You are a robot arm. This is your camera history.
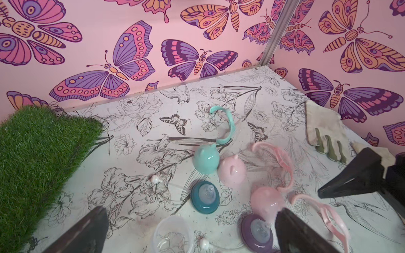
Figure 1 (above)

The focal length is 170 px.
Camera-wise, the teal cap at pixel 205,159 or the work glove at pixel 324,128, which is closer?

the teal cap

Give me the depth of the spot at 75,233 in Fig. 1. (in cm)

7.1 cm

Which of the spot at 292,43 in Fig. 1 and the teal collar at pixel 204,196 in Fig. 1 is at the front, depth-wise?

the teal collar at pixel 204,196 in Fig. 1

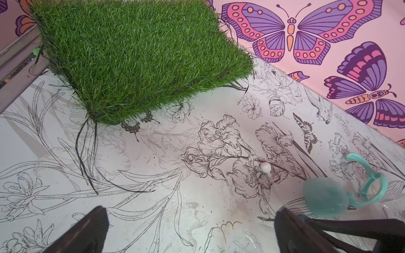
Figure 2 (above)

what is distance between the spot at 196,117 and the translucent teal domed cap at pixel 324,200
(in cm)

27.4 cm

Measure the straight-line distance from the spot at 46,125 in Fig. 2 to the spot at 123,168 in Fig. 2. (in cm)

11.3 cm

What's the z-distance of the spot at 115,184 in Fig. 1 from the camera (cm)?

38.1 cm

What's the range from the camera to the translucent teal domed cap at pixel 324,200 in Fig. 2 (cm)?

33.2 cm

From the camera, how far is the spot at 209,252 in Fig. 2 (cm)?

24.7 cm

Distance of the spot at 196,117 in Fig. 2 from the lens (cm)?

32.0 cm

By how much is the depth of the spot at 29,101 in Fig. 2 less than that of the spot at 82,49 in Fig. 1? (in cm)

20.5 cm

